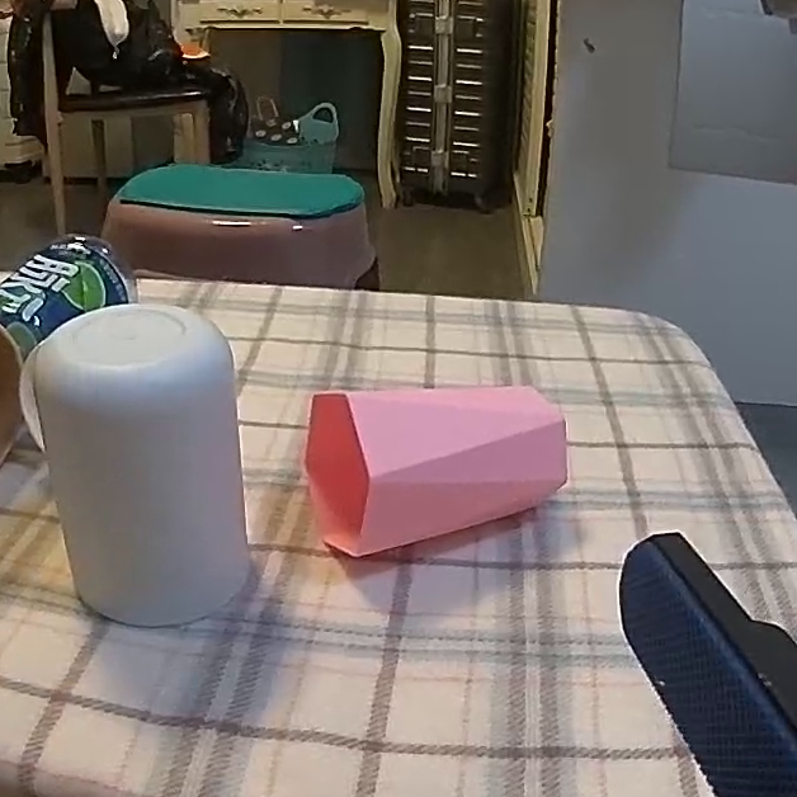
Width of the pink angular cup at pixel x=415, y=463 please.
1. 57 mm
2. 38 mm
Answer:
1
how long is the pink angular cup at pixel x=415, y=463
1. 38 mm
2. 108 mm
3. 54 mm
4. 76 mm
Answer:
2
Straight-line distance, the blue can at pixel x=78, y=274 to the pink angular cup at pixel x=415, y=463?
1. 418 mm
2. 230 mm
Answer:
2
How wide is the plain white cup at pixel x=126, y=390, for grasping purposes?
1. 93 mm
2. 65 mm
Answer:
2
